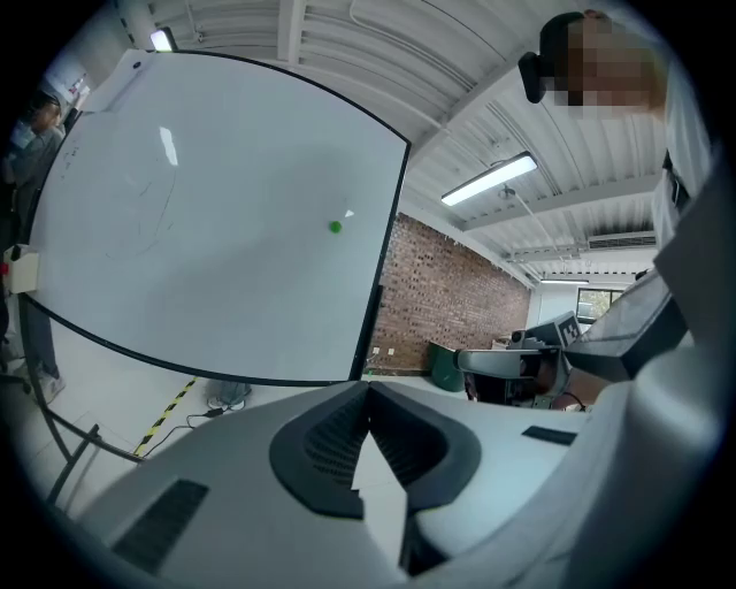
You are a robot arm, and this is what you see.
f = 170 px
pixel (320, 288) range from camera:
1.7 ft
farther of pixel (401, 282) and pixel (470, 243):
Pixel (470, 243)
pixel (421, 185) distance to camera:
9.4 ft
